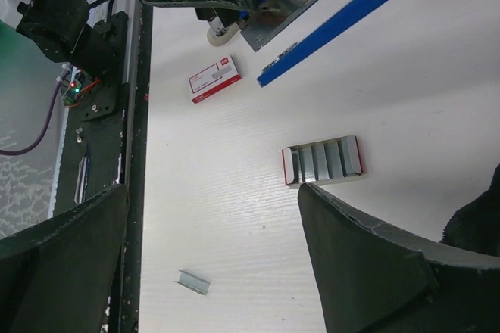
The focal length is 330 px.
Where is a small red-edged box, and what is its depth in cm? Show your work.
Location: (218, 76)
Edges: (191, 90), (235, 66)
Size in pixels = sqrt((235 - 191)**2 + (90 - 66)**2) = 50 px
Actual size ~ 6.3 cm
Depth = focal length * actual size / size in pixels = 330 * 6.3 / 50 = 41.6 cm
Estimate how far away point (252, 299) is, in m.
0.31
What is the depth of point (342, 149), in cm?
31.8
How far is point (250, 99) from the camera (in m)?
0.39
